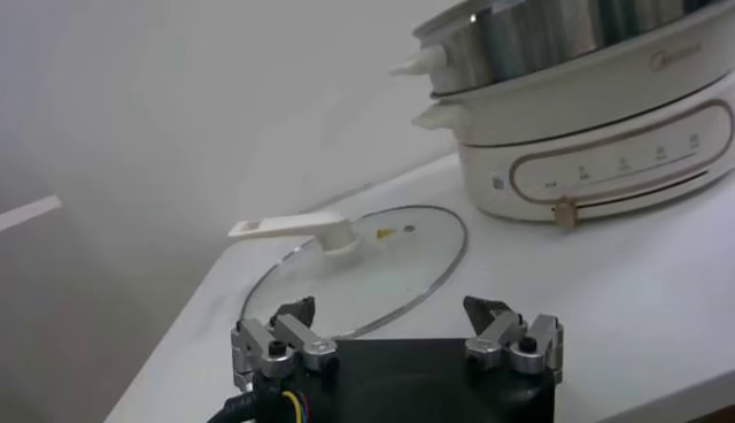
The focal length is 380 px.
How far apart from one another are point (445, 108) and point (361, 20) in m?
0.385

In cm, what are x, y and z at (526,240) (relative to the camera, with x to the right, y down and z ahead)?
(15.3, 2.2, 36.4)

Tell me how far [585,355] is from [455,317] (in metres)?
0.099

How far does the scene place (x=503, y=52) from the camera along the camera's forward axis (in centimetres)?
31.7

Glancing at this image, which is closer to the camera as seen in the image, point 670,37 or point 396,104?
point 670,37

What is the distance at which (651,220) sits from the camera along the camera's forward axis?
317 millimetres

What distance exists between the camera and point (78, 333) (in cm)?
85.6

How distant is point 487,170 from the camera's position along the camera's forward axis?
1.280 feet

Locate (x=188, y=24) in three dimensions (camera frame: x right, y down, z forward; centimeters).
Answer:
(-31.6, -34.0, 66.3)

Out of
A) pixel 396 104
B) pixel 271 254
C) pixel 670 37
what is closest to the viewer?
pixel 670 37

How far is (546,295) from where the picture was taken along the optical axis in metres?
0.287

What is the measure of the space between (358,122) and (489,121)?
1.355ft

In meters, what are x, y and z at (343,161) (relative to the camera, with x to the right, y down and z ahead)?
(-0.048, -0.113, 0.762)

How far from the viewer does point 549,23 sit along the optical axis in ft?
0.947

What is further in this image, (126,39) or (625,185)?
(126,39)

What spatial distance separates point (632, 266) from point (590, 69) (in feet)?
0.500

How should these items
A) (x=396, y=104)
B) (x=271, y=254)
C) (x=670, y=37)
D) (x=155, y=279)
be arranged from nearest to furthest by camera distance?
(x=670, y=37)
(x=271, y=254)
(x=396, y=104)
(x=155, y=279)

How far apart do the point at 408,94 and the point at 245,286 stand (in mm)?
457

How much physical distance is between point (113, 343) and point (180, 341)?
0.550 m

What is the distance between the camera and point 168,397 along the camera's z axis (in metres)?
0.370

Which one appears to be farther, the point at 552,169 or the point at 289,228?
the point at 289,228

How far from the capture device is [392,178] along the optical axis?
764 millimetres

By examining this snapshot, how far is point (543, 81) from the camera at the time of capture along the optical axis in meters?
0.307
